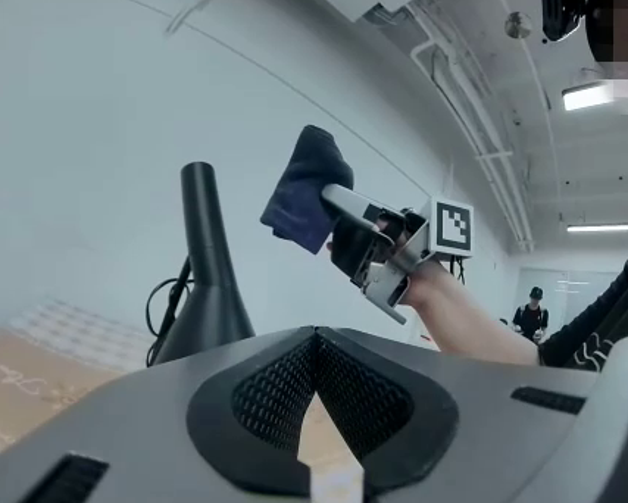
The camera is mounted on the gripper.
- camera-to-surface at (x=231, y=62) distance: 0.881 m.
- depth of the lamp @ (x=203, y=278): 0.222 m.
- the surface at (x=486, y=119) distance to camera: 1.421 m.
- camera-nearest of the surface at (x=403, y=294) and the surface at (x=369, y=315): The surface at (x=403, y=294).
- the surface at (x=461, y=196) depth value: 2.370 m.
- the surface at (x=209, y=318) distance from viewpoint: 0.206 m.
